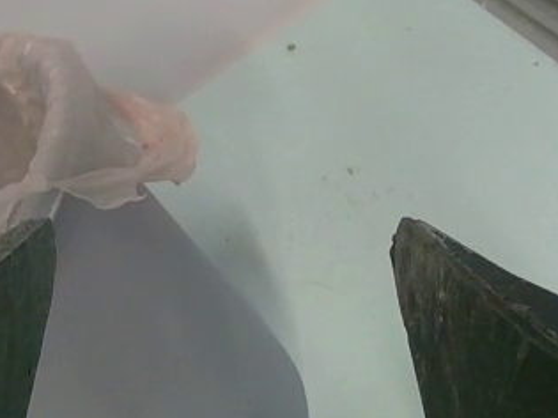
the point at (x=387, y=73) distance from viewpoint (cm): 60.7
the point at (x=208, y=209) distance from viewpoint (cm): 61.6
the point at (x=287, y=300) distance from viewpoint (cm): 51.3
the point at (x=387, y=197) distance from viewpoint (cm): 52.3
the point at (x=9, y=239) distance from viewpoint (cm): 12.7
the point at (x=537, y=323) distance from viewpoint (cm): 9.2
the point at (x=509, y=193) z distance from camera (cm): 47.4
